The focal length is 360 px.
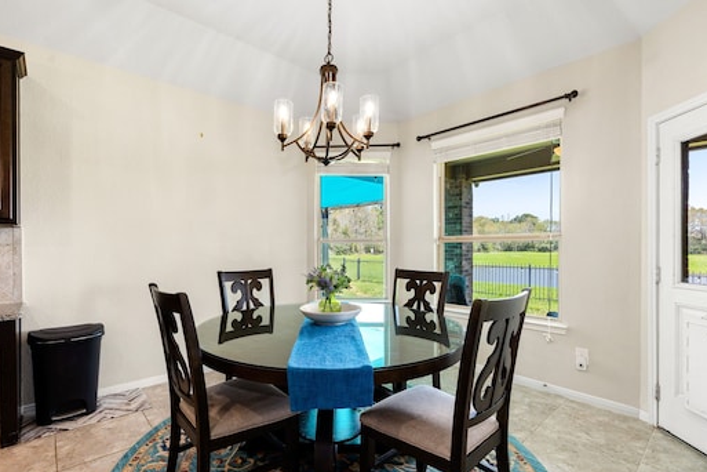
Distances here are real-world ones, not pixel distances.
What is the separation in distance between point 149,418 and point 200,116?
104 inches

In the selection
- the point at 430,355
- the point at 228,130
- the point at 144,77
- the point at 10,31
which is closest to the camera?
the point at 430,355

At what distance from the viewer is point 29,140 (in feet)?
8.20

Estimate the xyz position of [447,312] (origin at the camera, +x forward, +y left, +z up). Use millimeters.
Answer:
(3885, -980, -823)

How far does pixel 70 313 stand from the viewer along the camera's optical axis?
2615 millimetres

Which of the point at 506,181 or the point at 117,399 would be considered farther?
the point at 506,181

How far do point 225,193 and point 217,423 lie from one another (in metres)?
2.53

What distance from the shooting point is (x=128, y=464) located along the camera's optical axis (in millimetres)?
1878

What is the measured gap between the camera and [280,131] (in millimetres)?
2154

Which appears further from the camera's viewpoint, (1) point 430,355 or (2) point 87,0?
(2) point 87,0

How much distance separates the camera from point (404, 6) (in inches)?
112

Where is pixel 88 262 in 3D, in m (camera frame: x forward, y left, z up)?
(2.72, 2.12, -0.22)

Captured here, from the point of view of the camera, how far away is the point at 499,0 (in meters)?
2.82

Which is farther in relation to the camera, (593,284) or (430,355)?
(593,284)

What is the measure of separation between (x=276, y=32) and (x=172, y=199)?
1714 mm

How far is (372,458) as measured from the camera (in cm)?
160

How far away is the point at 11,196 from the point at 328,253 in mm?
2889

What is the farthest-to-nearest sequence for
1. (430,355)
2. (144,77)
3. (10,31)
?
(144,77), (10,31), (430,355)

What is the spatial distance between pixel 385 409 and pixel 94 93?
3176 millimetres

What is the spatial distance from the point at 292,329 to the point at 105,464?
4.29ft

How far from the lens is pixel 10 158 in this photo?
216 centimetres

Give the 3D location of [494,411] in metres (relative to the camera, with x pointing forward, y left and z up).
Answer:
(1.51, -0.58, -0.73)

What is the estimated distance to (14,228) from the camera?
2.41m
